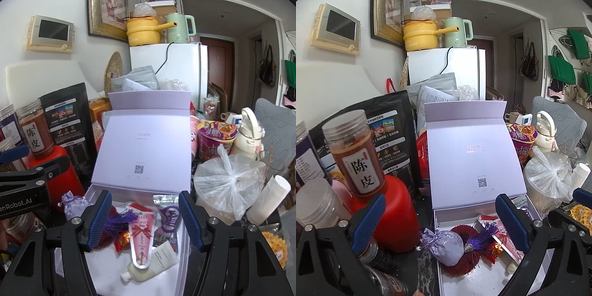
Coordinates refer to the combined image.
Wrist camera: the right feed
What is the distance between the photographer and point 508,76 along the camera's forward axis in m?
2.648

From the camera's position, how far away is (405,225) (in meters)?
0.194

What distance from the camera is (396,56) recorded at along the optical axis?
739 millimetres

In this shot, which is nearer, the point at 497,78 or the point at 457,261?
the point at 457,261

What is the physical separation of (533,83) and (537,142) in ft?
6.143

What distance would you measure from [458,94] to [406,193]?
0.385 meters

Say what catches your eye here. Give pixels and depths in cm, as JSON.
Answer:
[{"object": "purple tassel", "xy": [479, 238], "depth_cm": 21.1}, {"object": "lavender sachet", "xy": [445, 247], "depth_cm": 17.0}]

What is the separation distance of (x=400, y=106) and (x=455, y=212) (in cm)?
24.1

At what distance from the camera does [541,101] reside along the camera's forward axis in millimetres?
686

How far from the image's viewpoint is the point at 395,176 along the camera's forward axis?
0.889 feet

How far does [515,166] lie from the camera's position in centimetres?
30.8

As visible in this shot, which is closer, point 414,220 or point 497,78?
point 414,220

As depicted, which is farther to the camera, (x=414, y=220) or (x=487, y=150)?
(x=487, y=150)

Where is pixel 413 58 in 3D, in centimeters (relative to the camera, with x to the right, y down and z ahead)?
(-18.7, -57.2, 74.7)

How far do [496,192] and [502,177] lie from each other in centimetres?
3.7

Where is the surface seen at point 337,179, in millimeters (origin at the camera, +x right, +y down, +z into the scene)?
(-192, 55, 195)

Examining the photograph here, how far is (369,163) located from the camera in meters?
0.150

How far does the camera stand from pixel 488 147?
33.1 centimetres
